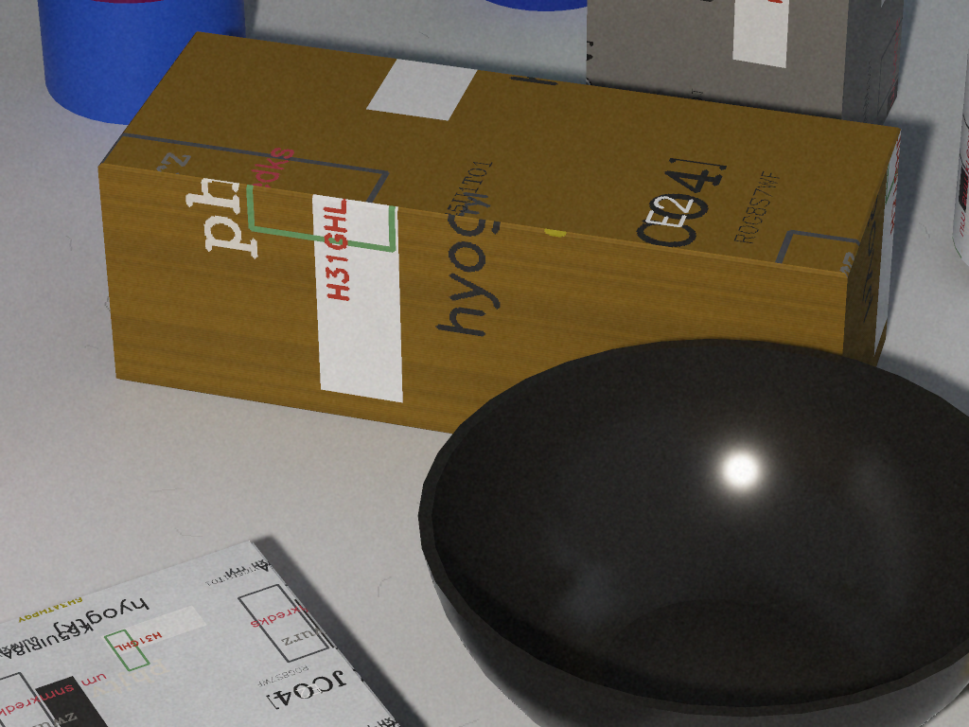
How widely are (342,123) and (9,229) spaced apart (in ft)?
0.420

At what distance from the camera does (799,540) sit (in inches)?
30.86

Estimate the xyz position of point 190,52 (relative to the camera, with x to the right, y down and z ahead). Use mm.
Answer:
(-76, -81, 867)

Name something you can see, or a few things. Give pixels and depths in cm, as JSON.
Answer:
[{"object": "box", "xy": [469, 229], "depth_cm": 80.2}]

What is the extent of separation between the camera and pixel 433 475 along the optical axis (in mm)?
743

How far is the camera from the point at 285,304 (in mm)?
830

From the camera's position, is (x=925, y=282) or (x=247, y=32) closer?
(x=925, y=282)

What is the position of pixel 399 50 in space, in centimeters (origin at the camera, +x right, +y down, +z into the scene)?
(-2.5, -9.4, 99.9)

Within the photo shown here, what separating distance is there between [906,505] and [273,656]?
0.504 feet

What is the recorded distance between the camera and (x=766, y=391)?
0.786 meters

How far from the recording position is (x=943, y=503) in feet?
2.503

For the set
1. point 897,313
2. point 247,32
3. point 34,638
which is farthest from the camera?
point 247,32

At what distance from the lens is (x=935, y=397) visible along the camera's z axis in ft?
2.512

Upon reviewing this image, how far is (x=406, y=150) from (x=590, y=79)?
0.357 feet

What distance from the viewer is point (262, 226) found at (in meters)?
0.819

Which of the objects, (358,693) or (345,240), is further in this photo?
(345,240)

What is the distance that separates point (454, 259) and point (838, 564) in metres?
0.119

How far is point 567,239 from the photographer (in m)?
0.795
